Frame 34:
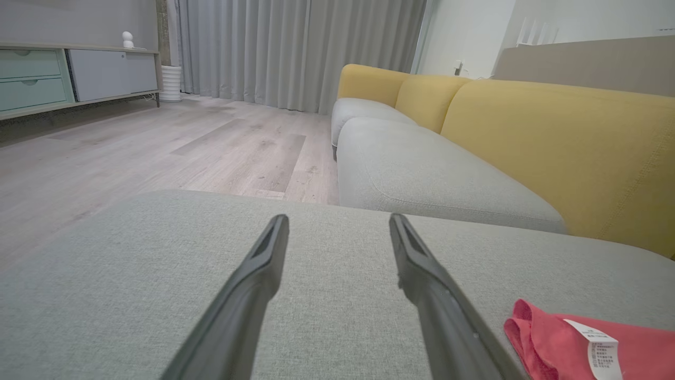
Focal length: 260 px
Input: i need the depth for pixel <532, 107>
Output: around 91.3 centimeters
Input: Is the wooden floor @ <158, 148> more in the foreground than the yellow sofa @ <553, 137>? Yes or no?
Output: no
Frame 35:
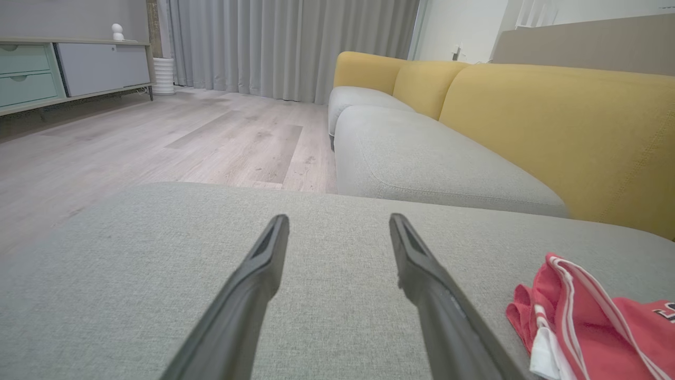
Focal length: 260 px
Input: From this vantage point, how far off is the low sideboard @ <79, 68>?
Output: around 159.5 centimeters
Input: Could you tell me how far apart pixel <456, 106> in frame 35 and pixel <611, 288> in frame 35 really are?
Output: around 131.7 centimeters
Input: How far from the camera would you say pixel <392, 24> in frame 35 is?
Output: around 314.5 centimeters
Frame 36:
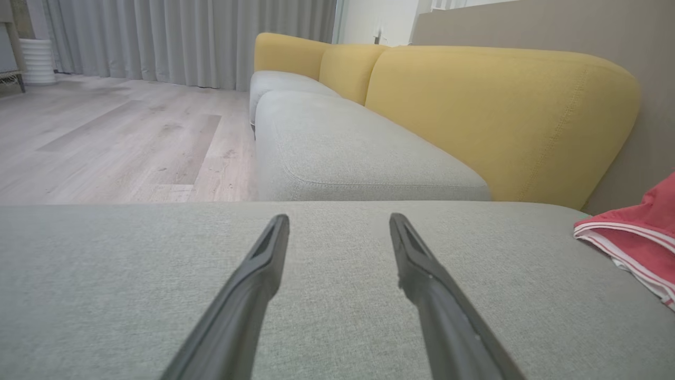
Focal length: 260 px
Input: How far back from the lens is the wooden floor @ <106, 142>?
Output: around 127.6 centimeters
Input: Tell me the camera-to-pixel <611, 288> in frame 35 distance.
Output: around 28.7 centimeters
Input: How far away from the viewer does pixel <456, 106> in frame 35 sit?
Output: around 139.9 centimeters
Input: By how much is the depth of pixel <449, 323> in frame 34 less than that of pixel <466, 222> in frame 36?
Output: 29.6 centimeters
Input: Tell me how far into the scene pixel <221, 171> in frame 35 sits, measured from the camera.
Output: around 129.0 centimeters
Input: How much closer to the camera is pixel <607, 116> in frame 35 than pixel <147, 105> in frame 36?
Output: 137.7 centimeters
